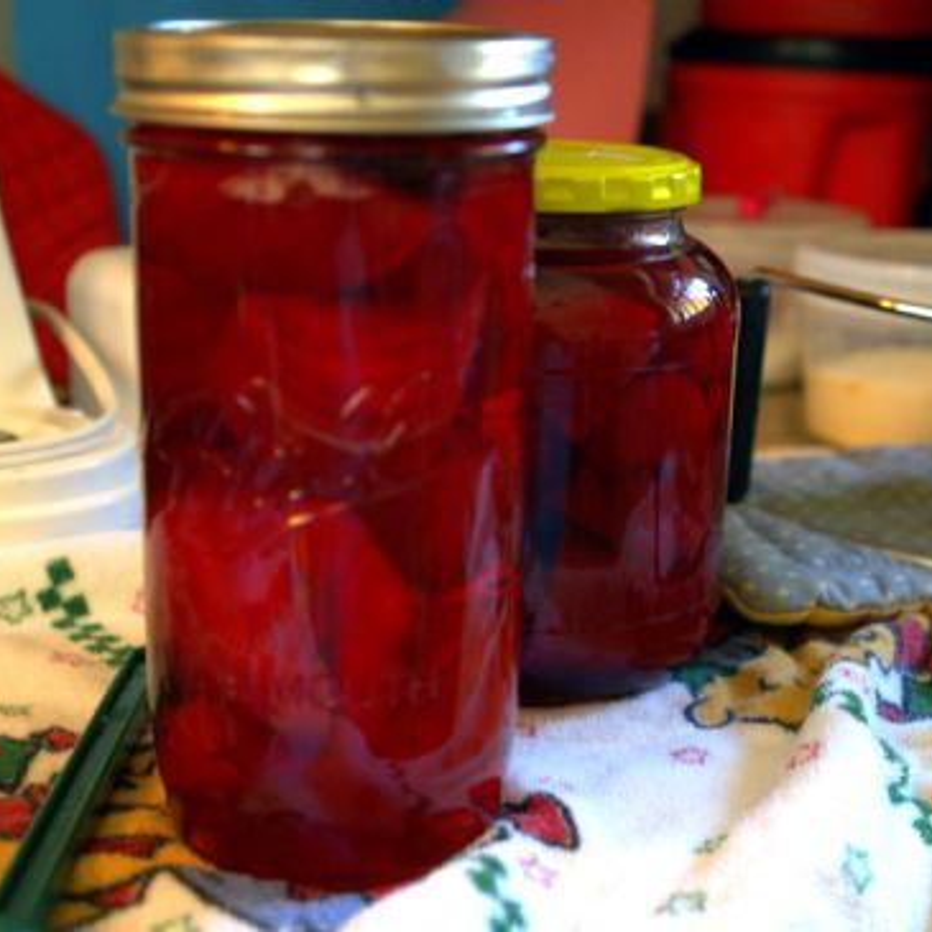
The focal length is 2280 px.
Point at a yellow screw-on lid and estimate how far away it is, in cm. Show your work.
Pixel: (614, 180)
Edge pixels: (537, 177), (700, 180)
Span in the image = sqrt((700 - 537)**2 + (180 - 177)**2) = 163 px
Actual span ~ 4.6 cm
Distance = focal length * actual span / span in the image = 2280 * 4.6 / 163 = 64.3 cm
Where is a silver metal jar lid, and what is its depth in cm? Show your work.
Pixel: (335, 77)
Edge pixels: (116, 72), (545, 82)
Span in the image = sqrt((545 - 116)**2 + (82 - 72)**2) = 429 px
Actual span ~ 9.8 cm
Distance = focal length * actual span / span in the image = 2280 * 9.8 / 429 = 52.1 cm
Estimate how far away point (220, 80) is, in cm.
52.1
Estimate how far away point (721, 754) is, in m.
0.662
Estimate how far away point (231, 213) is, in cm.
53.7
